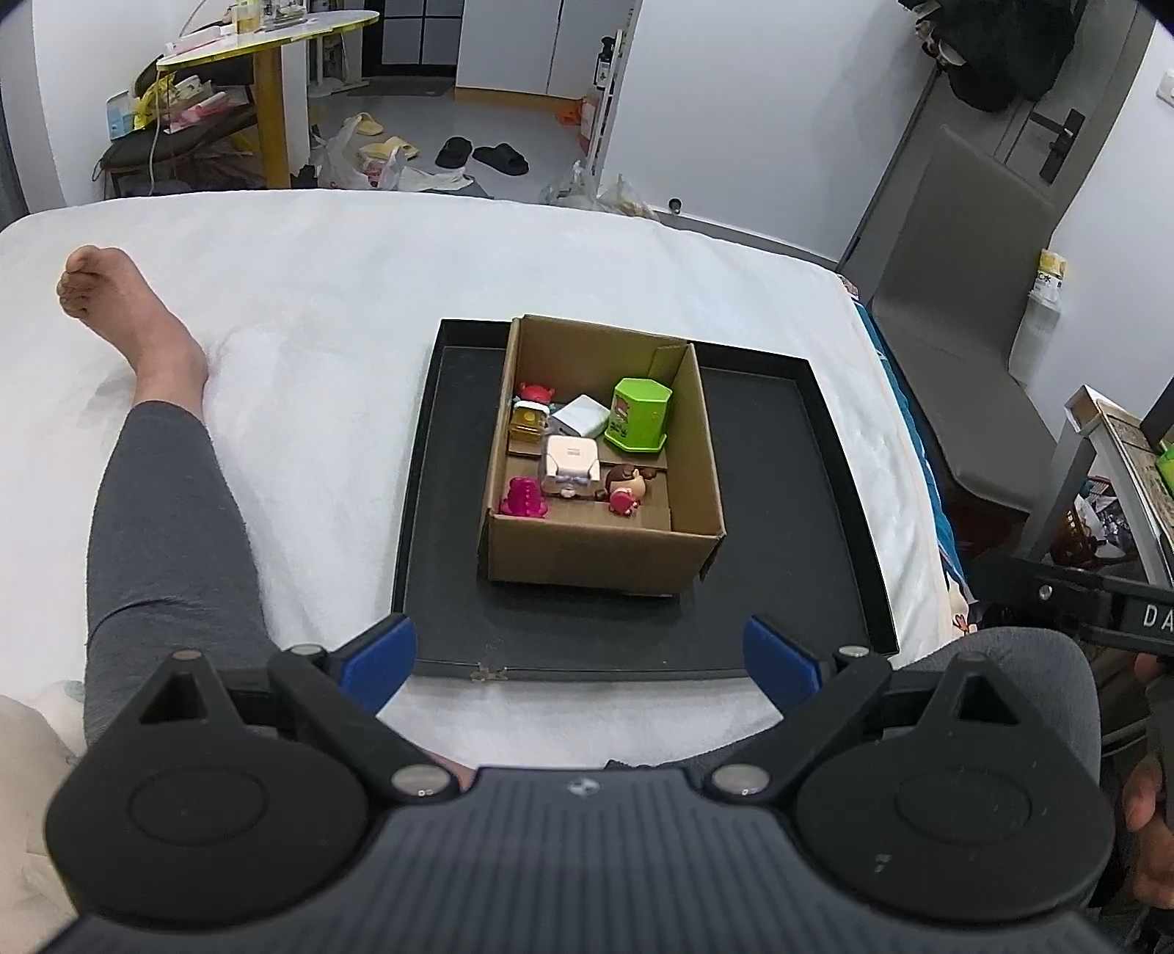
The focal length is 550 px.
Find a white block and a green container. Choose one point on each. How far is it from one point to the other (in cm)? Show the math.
White block: pixel (580, 416), depth ≈ 45.7 cm
Green container: pixel (636, 414), depth ≈ 43.5 cm
Gap in the image plane ≈ 4.4 cm
Depth gap = 45.7 − 43.5 = 2.2 cm
Straight-line distance = √(gap in the image plane² + depth gap²) = √(4.4² + 2.2²) = 4.9 cm
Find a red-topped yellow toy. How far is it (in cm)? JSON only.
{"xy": [529, 408], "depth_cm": 44.7}
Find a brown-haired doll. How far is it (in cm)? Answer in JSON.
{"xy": [628, 487], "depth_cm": 42.3}
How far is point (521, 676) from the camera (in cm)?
36.1
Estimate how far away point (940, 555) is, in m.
0.477
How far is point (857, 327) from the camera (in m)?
0.686
